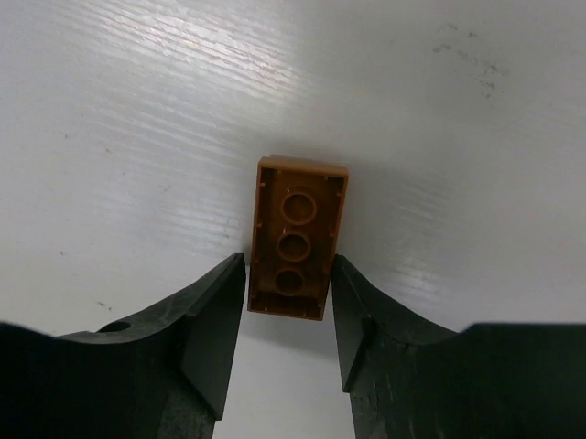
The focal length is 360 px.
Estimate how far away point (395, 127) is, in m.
0.128
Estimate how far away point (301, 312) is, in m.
0.148
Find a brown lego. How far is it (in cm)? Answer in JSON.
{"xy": [299, 192], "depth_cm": 12.5}
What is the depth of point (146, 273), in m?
0.158
